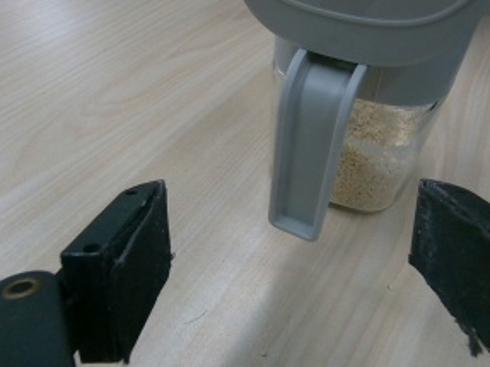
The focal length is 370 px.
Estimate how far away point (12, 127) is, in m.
0.229
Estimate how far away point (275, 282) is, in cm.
16.2
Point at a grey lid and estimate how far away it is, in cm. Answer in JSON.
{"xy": [379, 17], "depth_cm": 9.8}
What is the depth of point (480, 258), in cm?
7.4
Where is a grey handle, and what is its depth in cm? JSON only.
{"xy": [325, 79], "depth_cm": 11.5}
